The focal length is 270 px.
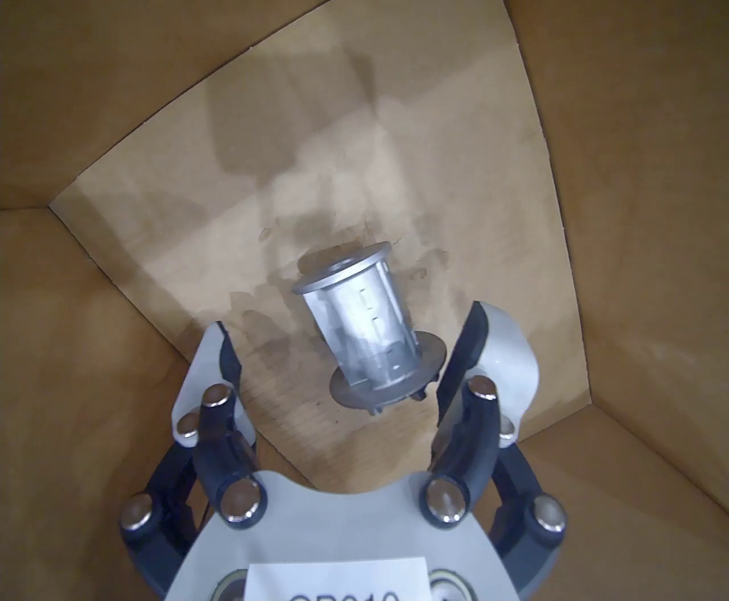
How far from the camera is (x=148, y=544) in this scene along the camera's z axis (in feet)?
0.201

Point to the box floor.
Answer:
(353, 171)
